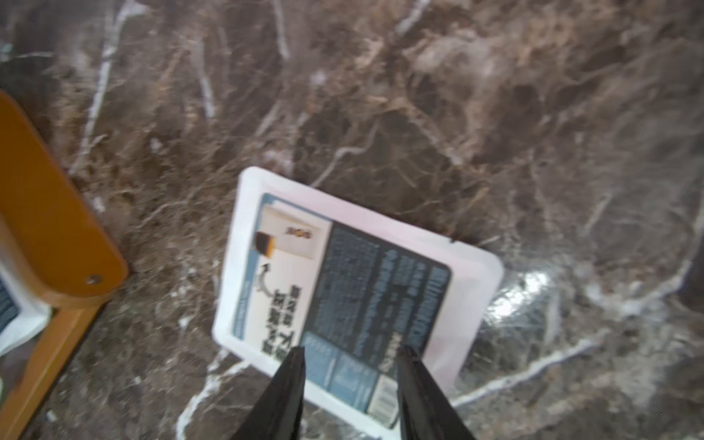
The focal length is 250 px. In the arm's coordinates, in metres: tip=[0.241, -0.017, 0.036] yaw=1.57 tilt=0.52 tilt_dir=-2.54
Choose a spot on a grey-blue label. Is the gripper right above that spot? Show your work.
Grey-blue label: at (343, 274)
Spot straight below the gripper: (363, 337)
Offset right in the image ≈ -0.010 m
Offset up in the image ≈ 0.027 m
Image right, in the arm's axes = (cos(yaw), sin(yaw)) = (cos(1.57), sin(1.57)) = (0.001, 1.000)
Image up, in the arm's axes = (-sin(yaw), cos(yaw)) = (-1.000, 0.001)
Move = offset right × image right + offset up × image up = -0.010 × (0.001, 1.000) + 0.027 × (-1.000, 0.001) = (-0.027, -0.010) m
Target = tip + move = (0.241, -0.017) + (-0.027, -0.010) = (0.214, -0.027) m
Length of the move = √((-0.027)² + (-0.010)²) = 0.029 m
Lined up (within 0.02 m)? 0.029 ≥ 0.02, so no
